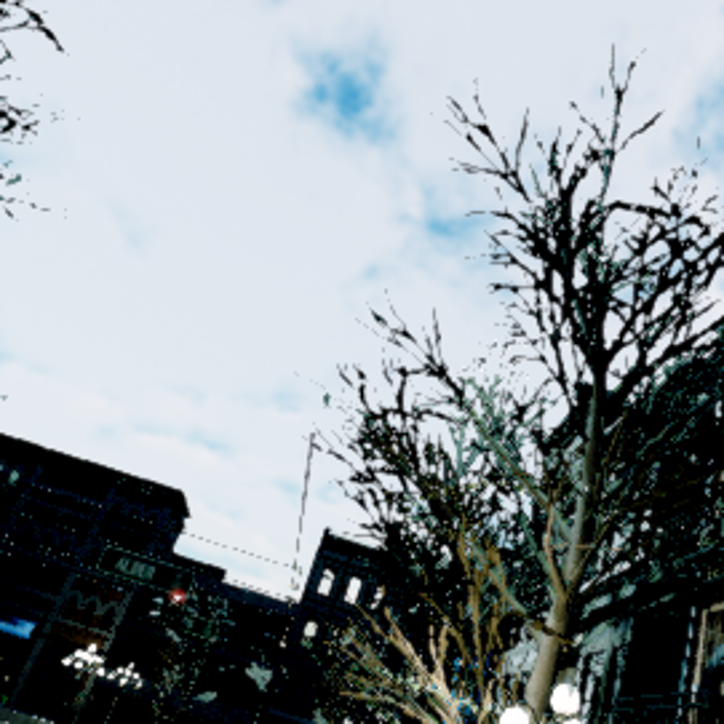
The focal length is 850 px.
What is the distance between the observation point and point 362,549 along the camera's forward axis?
2013 inches

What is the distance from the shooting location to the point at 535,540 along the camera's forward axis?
9818 millimetres

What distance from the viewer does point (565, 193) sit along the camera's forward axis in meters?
9.11

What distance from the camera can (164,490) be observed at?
4860 cm
